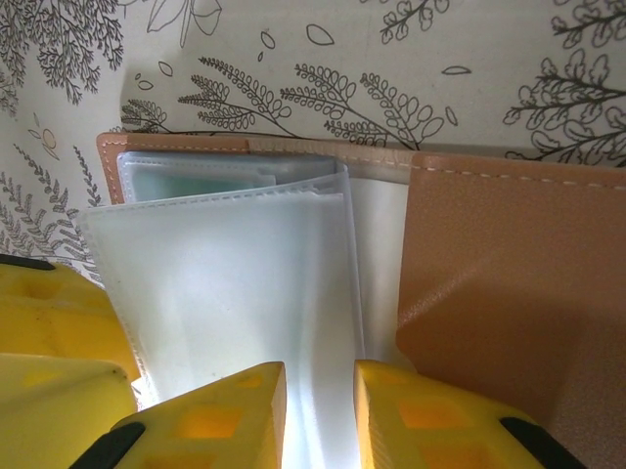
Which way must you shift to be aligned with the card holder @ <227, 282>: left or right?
Left
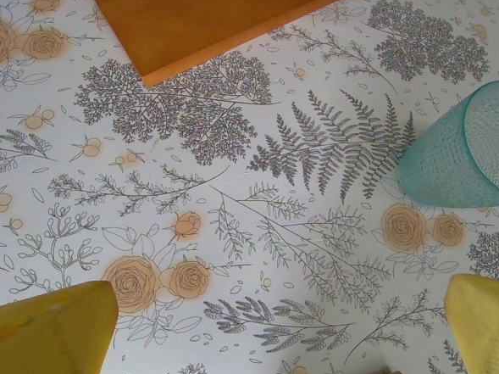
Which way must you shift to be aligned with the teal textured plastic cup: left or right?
Right
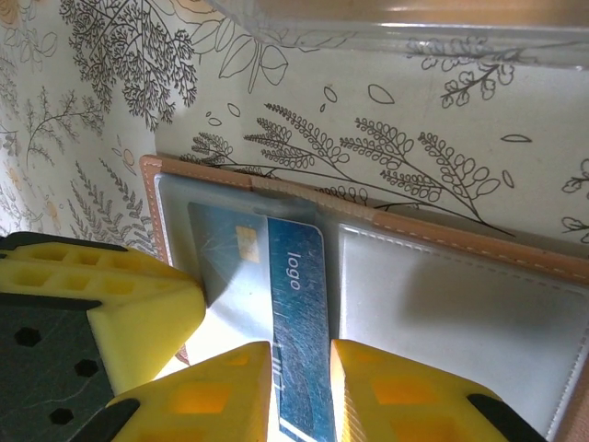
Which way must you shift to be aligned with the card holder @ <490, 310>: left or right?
Right
